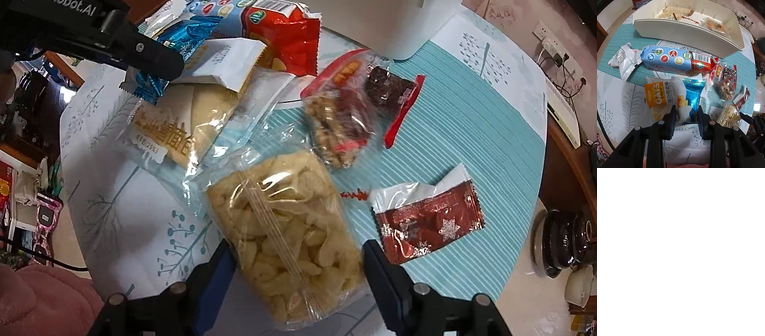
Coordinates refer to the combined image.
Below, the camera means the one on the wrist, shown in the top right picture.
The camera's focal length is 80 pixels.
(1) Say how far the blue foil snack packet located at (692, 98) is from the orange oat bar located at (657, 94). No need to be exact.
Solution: about 7 cm
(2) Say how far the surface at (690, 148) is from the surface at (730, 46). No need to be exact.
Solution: about 29 cm
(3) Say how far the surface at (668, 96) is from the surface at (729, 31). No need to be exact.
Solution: about 31 cm
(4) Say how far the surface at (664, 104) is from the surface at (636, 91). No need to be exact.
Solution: about 10 cm
